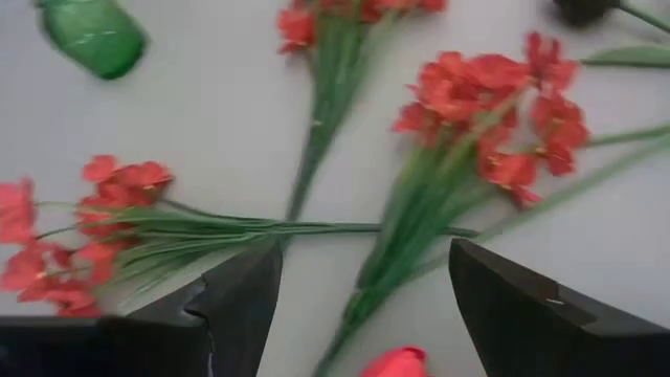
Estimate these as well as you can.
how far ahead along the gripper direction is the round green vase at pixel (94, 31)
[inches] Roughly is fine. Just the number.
9

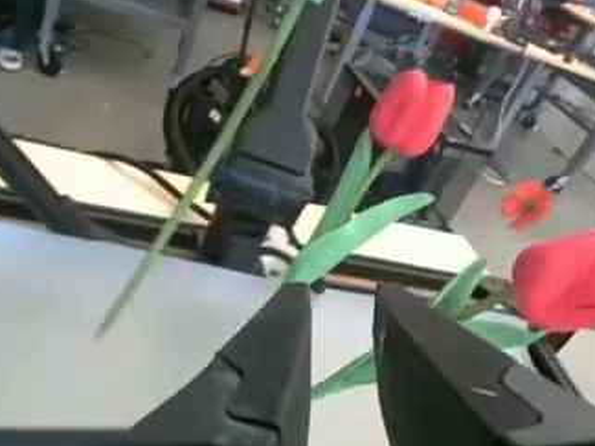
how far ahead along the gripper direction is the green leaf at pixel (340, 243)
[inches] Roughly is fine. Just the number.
8

